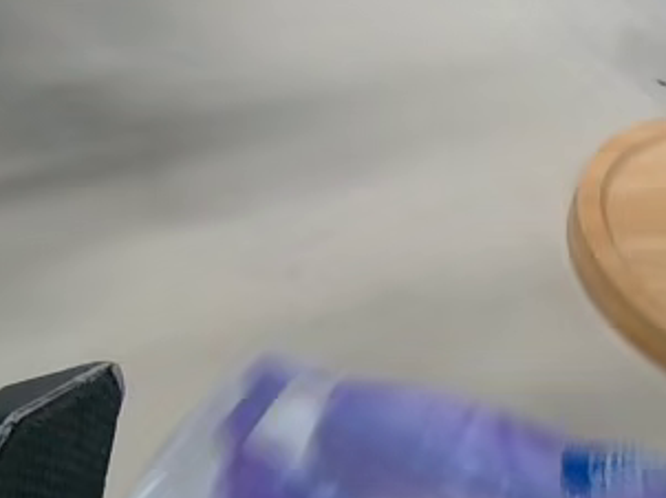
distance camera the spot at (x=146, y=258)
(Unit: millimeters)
232 mm
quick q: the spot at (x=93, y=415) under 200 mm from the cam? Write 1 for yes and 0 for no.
1
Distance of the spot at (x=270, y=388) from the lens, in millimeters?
200 mm
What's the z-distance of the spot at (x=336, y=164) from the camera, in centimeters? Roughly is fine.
27 cm
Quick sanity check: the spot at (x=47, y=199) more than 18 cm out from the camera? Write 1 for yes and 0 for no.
1
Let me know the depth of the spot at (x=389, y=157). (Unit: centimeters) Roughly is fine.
28 cm
